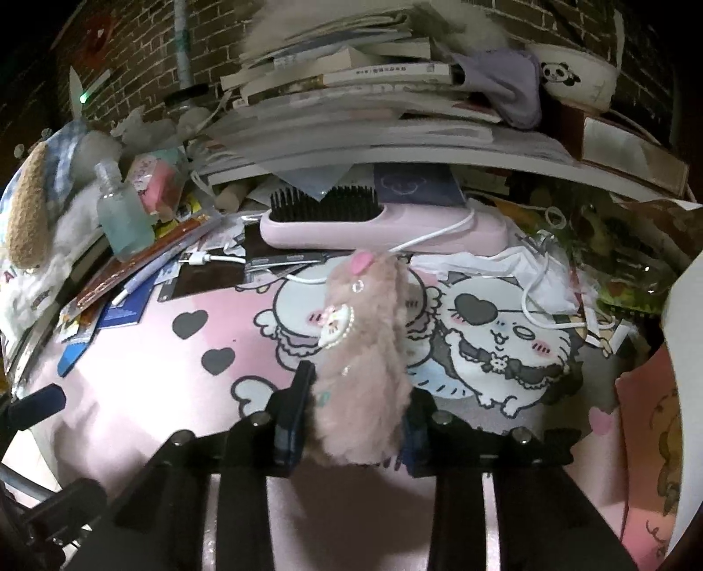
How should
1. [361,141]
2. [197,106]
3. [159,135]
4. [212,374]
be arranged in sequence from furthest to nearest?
[197,106] → [159,135] → [361,141] → [212,374]

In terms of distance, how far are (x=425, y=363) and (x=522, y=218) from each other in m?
0.174

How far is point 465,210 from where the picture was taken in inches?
7.34

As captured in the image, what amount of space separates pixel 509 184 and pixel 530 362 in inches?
8.16

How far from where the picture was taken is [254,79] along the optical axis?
0.749ft

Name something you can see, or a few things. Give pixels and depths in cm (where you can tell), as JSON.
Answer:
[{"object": "bottle", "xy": [120, 219]}, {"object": "plush toy", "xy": [360, 351], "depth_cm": 9.9}, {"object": "hairbrush", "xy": [369, 224], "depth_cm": 18.4}, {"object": "mat", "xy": [131, 374], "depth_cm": 13.1}]

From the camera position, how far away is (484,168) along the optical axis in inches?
9.40

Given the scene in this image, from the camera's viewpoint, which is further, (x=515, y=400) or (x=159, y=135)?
(x=159, y=135)

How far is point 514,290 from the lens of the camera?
17.1 centimetres

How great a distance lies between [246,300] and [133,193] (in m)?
0.167

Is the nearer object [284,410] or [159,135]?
[284,410]

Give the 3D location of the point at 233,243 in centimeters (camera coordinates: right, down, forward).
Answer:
(-10.4, -4.8, 22.0)

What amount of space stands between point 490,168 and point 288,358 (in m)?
0.270

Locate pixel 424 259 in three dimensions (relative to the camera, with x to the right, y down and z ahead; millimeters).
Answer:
(53, -27, 187)

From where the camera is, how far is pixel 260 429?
0.073 meters

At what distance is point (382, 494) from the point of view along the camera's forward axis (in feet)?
0.302

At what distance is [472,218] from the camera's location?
0.180 meters

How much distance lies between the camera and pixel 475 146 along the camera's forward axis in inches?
6.40
